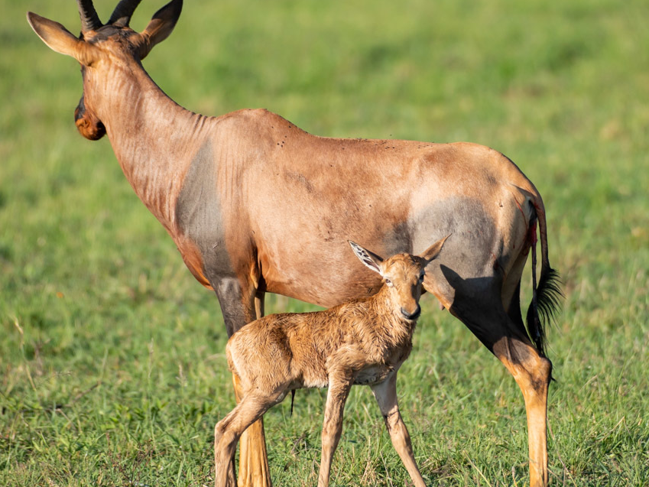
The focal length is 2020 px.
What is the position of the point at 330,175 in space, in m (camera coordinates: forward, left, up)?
(10.29, -0.03, 0.35)

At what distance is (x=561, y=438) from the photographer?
36.9 ft

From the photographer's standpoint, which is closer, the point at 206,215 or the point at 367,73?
the point at 206,215

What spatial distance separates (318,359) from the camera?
9.60 m

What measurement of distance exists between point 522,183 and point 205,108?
1861 centimetres

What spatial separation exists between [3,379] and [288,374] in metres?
4.56

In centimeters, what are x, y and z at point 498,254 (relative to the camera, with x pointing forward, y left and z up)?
(982, -85, -5)

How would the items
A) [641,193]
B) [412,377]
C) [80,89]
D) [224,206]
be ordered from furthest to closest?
[80,89] > [641,193] > [412,377] > [224,206]

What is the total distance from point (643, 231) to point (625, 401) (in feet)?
22.0

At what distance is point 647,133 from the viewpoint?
25.6m

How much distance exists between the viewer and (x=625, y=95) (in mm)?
28789

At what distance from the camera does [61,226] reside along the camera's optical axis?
2082 centimetres

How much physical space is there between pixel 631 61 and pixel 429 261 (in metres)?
21.5

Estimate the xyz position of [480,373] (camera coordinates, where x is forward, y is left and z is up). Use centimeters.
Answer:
(1339, -104, -86)

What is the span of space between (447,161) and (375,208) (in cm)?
43

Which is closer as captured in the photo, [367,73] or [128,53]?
[128,53]

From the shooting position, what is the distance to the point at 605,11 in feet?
113

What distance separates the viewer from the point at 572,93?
29.4m

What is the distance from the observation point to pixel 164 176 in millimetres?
11124

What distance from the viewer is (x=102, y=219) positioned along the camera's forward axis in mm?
21106

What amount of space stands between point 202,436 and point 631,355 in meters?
3.19

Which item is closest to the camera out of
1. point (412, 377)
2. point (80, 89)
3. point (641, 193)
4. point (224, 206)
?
point (224, 206)

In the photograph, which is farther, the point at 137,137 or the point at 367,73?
the point at 367,73
